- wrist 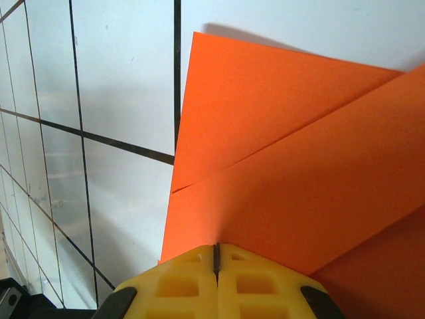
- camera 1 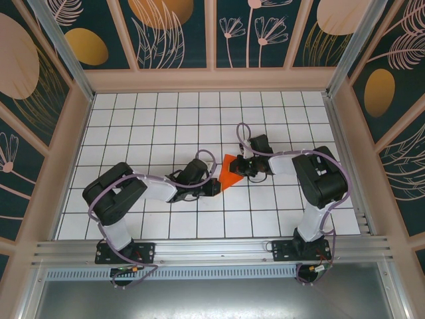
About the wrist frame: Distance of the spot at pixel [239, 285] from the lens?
roughly 7.1 cm
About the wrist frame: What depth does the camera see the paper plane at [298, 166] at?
roughly 6.8 cm
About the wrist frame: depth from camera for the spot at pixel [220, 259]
roughly 7.7 cm
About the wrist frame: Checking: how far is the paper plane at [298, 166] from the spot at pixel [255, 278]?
roughly 3.2 cm
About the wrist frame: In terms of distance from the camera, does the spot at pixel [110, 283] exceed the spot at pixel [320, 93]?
yes
